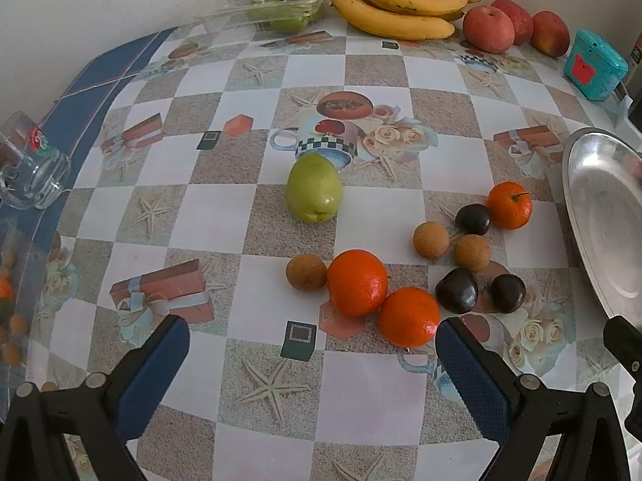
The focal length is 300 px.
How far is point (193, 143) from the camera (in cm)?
27.1
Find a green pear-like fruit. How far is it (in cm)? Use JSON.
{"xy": [313, 188], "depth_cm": 19.2}
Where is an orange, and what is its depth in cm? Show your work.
Position in the image: (357, 277)
Edges: (357, 249), (357, 316)
Size in the image = 316 - 249 = 67 px
Physical size ≈ 3.9 cm
Distance = focal length * physical size / size in the image = 300 * 3.9 / 67 = 17.5 cm
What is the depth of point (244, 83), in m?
0.298
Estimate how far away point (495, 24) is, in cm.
25.3
